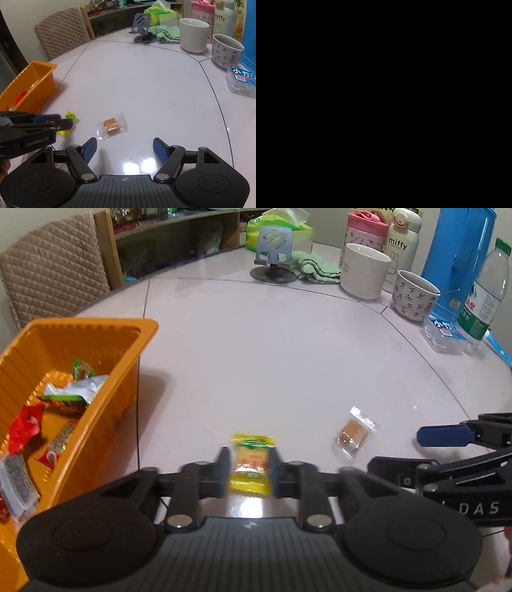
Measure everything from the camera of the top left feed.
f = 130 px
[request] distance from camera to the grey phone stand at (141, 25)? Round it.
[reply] 14 in.
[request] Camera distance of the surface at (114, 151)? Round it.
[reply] 7 in.
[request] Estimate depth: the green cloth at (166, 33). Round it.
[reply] 13 in.
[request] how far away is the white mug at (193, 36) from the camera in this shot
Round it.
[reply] 10 in.
